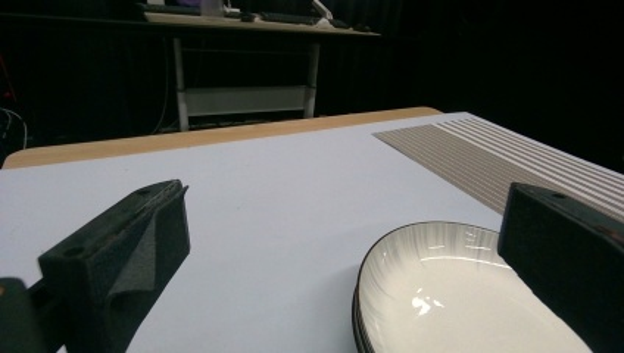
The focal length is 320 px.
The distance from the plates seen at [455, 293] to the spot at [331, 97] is 75.9 inches.
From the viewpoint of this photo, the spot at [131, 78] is 57.6 inches away.
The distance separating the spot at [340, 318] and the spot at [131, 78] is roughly 63.0 inches.
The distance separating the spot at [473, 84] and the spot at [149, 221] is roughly 53.4 inches.
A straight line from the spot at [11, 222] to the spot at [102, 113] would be 54.8 inches long.
